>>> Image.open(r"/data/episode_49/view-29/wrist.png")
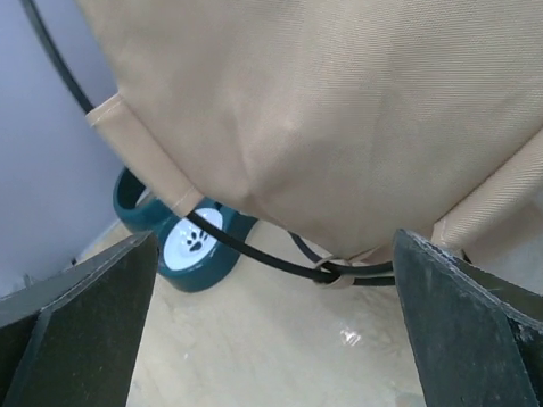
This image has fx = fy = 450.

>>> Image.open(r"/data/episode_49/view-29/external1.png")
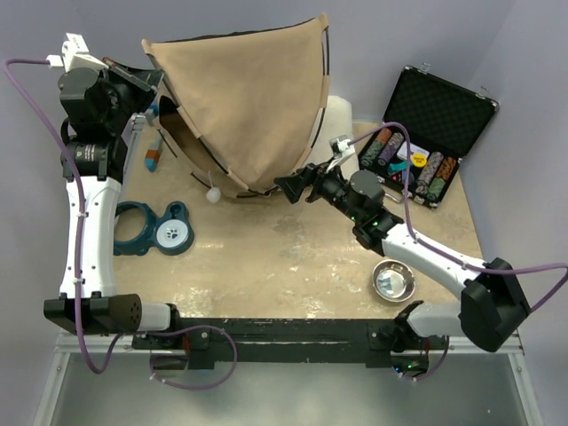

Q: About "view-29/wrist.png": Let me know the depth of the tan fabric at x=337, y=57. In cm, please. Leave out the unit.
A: 17.5
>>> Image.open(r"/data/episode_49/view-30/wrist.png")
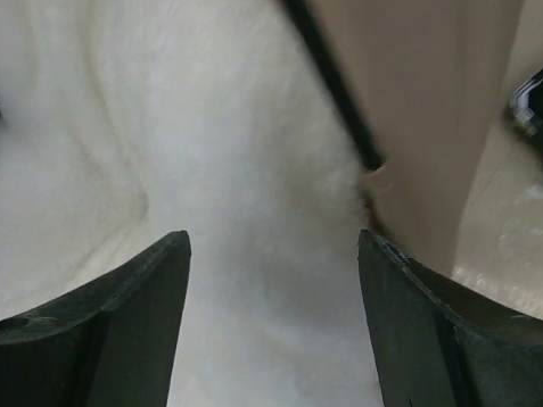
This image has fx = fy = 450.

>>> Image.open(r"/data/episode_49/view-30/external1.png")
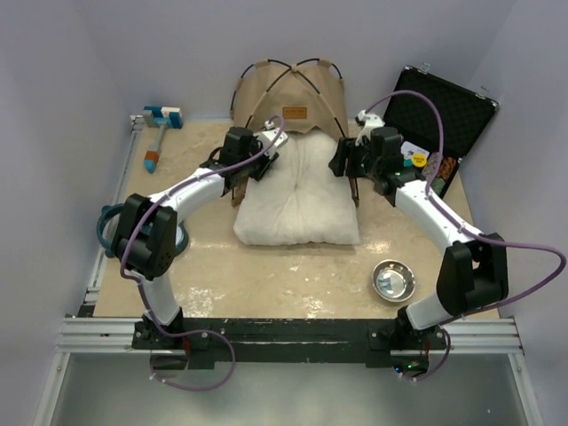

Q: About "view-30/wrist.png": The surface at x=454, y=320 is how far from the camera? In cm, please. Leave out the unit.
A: 7.7
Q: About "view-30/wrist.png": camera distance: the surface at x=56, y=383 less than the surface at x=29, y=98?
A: yes
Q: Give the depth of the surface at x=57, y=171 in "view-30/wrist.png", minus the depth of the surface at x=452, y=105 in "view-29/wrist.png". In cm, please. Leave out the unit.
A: 8.0
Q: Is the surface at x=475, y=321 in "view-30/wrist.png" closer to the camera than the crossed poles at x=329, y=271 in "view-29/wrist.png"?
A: yes
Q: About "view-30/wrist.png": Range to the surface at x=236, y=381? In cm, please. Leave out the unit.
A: 23.1
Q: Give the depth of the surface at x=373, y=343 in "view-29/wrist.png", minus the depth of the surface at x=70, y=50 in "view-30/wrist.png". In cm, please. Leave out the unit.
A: 19.6
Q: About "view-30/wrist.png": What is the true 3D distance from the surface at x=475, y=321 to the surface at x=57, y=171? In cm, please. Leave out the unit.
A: 22.7
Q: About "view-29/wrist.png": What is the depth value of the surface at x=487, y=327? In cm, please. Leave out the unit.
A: 8.3
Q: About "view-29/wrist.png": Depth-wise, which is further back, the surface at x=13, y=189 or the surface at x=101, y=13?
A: surface at x=13, y=189
